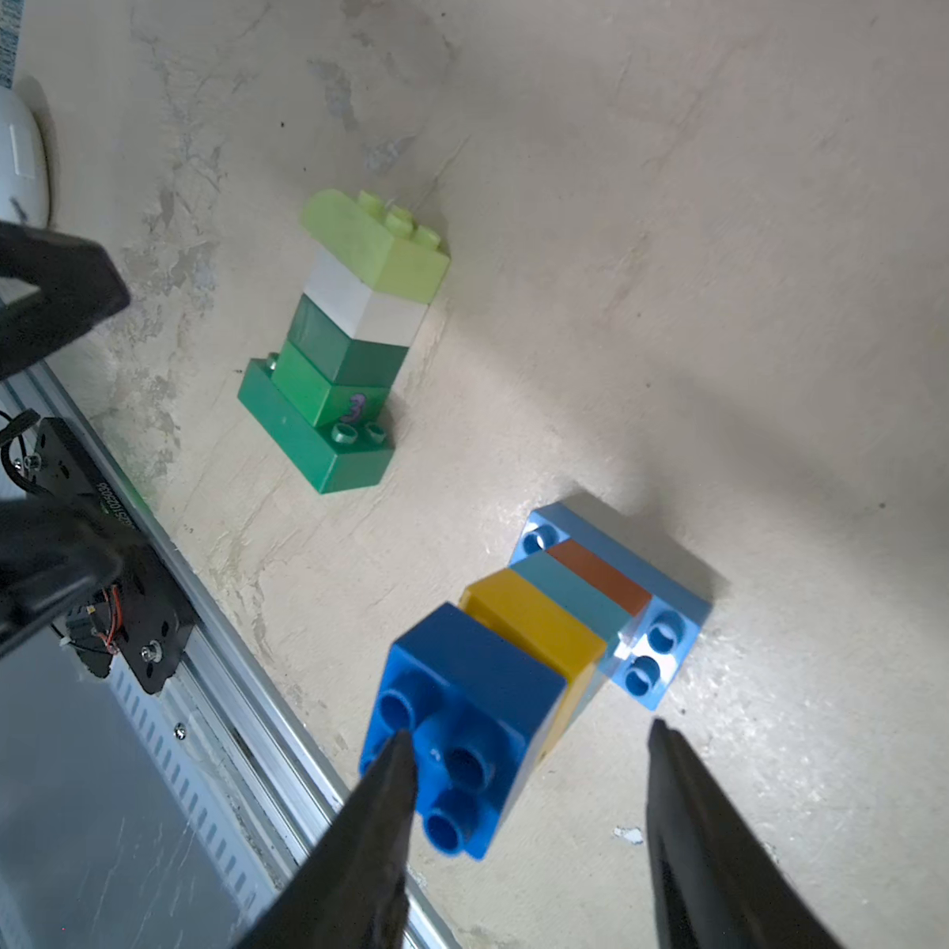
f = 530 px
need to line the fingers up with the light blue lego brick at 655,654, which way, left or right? From what I can see, right.
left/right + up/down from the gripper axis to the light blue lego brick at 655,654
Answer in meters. Move the gripper 0.036 meters right and 0.032 meters down.
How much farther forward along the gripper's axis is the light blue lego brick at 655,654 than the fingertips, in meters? The light blue lego brick at 655,654: 0.061 meters.
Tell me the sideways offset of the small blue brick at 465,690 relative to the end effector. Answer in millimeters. Should be 13 millimeters left.
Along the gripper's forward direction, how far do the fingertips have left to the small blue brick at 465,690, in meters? Around 0.007 meters to go.
